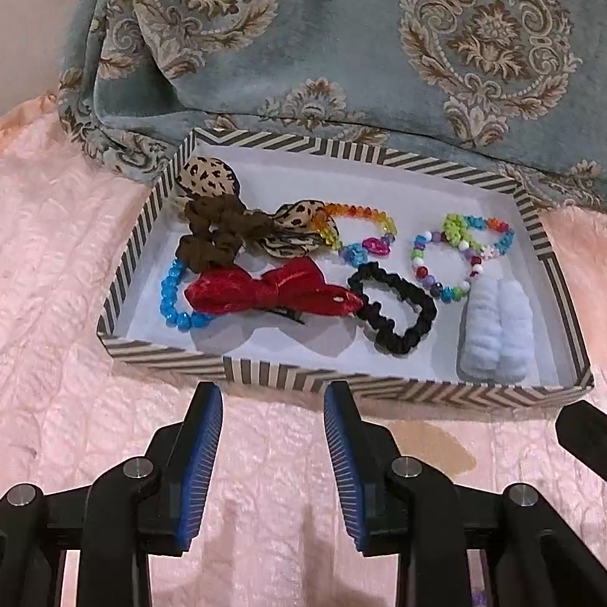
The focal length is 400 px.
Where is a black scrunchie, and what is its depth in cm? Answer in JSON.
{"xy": [389, 340], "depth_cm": 24.8}
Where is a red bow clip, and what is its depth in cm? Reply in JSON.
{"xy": [297, 285], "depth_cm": 25.2}
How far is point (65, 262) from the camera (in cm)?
28.7
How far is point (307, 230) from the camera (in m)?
0.299
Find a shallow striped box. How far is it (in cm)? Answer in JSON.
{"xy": [300, 160], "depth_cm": 35.4}
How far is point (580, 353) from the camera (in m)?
0.222
